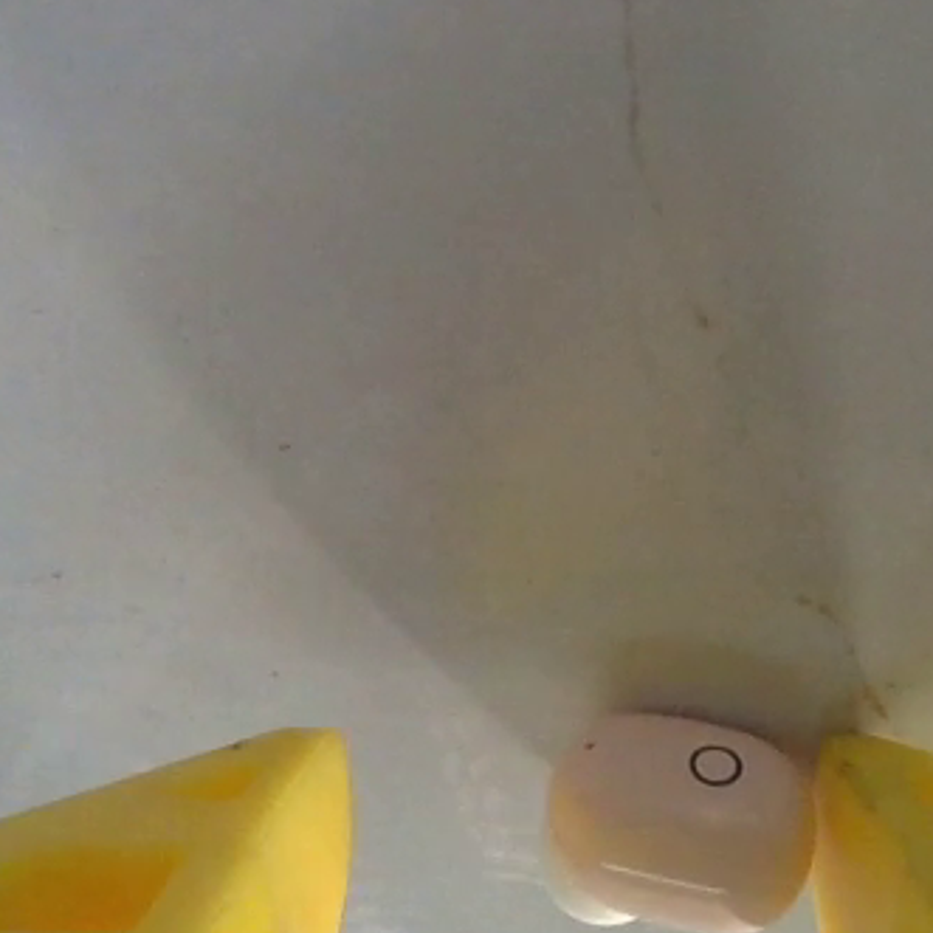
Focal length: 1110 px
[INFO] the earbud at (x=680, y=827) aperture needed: 0.021 metres
